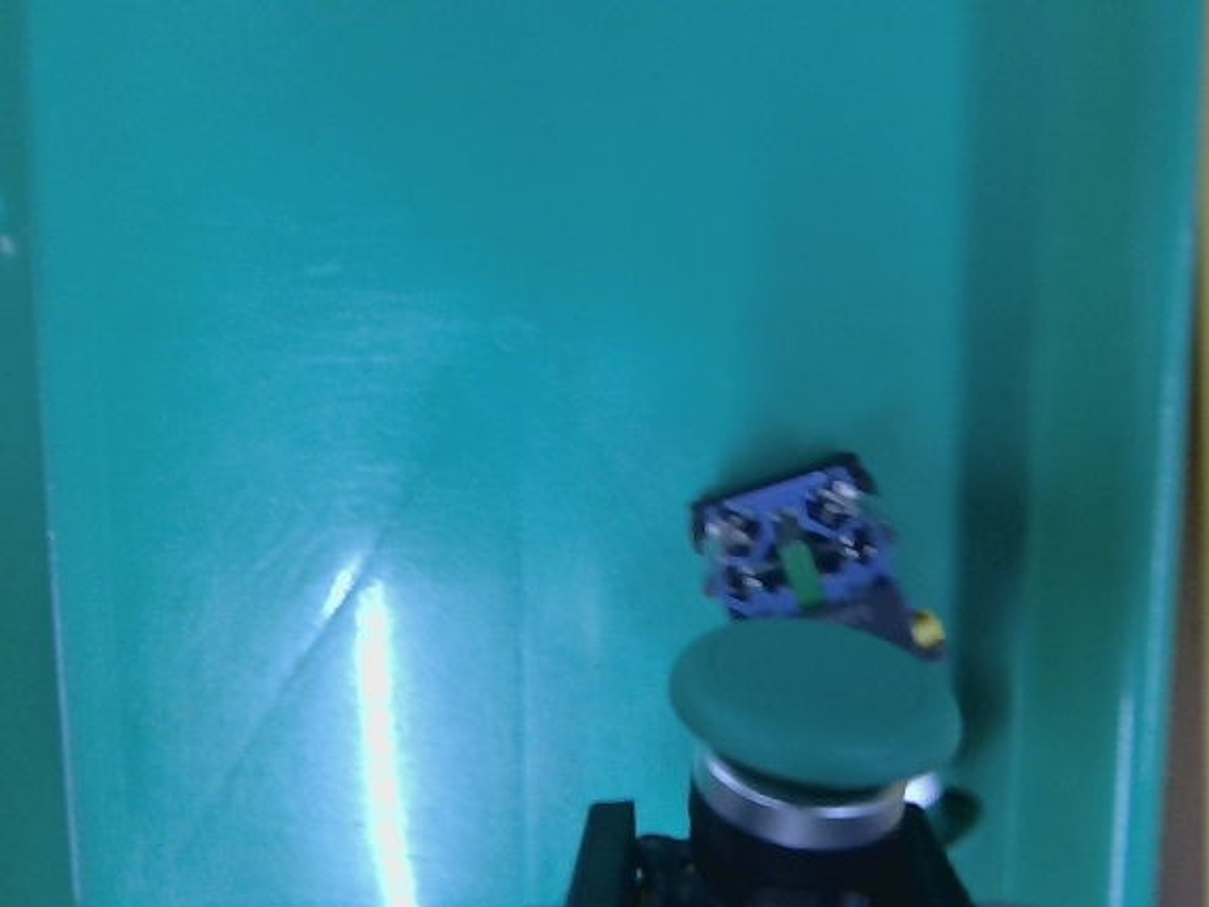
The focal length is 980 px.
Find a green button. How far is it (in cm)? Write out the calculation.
Pixel: (804, 701)
Edge pixels: (676, 668), (957, 738)
Size in pixels = sqrt((957 - 676)^2 + (738 - 668)^2) = 290 px
Real size: about 4.2 cm
Distance = focal length * real size / size in pixels = 980 * 4.2 / 290 = 14.2 cm
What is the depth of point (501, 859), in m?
0.216
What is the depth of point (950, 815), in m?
0.187
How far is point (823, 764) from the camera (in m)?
0.127
